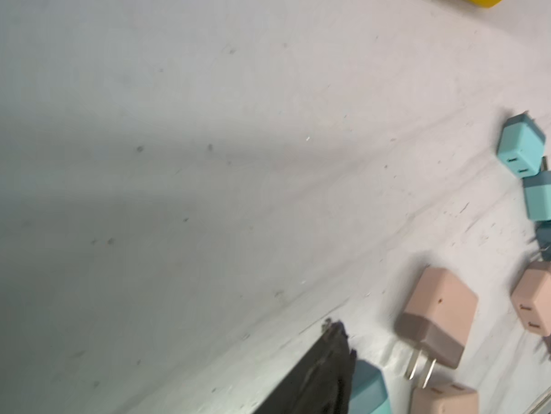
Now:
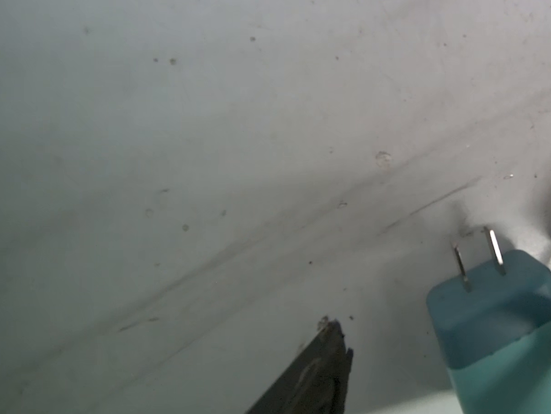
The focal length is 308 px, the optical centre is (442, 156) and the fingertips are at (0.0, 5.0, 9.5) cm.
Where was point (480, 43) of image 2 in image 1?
[350, 210]
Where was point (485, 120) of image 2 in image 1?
[352, 259]
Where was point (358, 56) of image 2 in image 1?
[268, 225]
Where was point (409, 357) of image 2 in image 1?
out of view
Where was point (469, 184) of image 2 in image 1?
[341, 304]
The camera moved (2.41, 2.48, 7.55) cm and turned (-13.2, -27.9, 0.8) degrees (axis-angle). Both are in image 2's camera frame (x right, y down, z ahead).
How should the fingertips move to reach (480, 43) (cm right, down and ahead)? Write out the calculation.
Same point in image 1: (350, 210)
Lens distortion: small, but non-square pixels can throw off triangulation
Depth by eye ~ 11.1 cm
Right of the camera ~ 1.4 cm
Down from the camera ~ -3.8 cm
From the fingertips = (right, down, depth) - fingertips = (1.4, -3.8, 11.1) - (0.0, 5.0, 9.5) = (1.4, -8.8, 1.6) cm
Between the fingers? no
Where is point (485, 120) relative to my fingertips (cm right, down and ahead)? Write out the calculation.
Same point in image 1: (352, 259)
Lens distortion: small, but non-square pixels can throw off triangulation
Depth by eye ~ 11.2 cm
Right of the camera = (x - centre x) * depth / focal length = (485 - 442) * 11.2 / 308 = 1.6 cm
Down from the camera = (y - centre y) * depth / focal length = (120 - 156) * 11.2 / 308 = -1.3 cm
From the fingertips = (right, down, depth) - fingertips = (1.6, -1.3, 11.2) - (0.0, 5.0, 9.5) = (1.6, -6.3, 1.7) cm
Between the fingers? no
